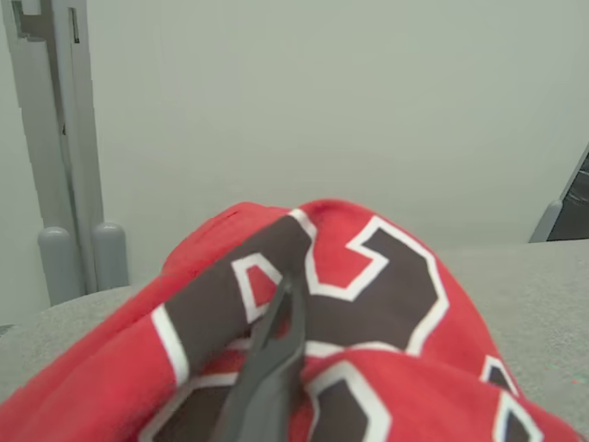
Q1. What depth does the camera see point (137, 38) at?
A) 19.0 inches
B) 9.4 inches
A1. A

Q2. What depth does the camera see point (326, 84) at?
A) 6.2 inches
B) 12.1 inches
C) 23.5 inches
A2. C

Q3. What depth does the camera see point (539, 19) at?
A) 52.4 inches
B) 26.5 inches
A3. B

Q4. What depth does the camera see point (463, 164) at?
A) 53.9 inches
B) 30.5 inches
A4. B

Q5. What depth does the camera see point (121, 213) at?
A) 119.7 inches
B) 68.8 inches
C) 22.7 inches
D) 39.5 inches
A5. C

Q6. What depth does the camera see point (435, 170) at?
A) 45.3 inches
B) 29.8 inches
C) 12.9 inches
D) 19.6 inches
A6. B

